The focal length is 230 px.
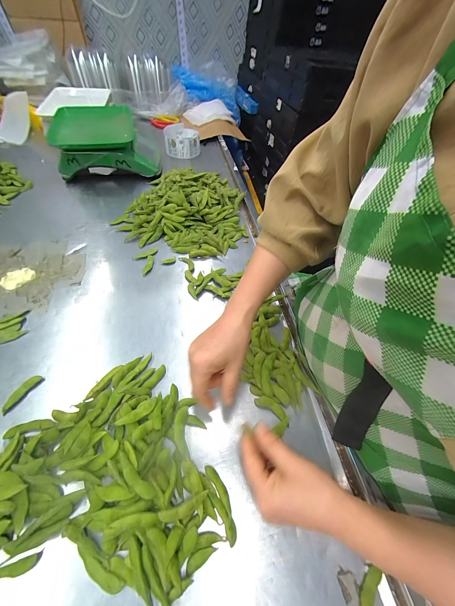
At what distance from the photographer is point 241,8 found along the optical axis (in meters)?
1.01

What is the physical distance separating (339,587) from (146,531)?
8.77 inches

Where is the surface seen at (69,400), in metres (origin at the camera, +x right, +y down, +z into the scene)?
(-0.239, 0.147, 0.351)

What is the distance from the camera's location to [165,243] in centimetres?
57.8

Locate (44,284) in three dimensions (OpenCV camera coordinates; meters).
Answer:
(-0.372, -0.038, 0.473)

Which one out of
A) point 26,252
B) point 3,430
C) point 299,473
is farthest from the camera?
point 26,252

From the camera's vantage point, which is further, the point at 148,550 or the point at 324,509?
the point at 148,550

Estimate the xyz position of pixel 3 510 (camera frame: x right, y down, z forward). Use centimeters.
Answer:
(-24.3, 22.5, 25.2)

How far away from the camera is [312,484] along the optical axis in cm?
22.9

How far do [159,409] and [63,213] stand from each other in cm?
59.9

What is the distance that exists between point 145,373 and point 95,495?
0.15 metres

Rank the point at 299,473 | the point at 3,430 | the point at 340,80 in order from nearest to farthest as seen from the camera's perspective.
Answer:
the point at 299,473, the point at 3,430, the point at 340,80

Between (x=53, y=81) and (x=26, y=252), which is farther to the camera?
(x=53, y=81)

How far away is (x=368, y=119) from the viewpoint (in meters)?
0.19

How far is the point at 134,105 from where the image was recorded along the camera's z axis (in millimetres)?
972

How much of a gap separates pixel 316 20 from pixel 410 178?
122.6 cm

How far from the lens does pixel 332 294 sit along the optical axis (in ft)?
0.97

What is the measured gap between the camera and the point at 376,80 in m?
0.18

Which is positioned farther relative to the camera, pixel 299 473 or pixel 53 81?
pixel 53 81

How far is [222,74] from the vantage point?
1.13 m

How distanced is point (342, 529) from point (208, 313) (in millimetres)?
347

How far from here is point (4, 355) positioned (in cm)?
38.4

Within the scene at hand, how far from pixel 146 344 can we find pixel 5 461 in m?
0.22
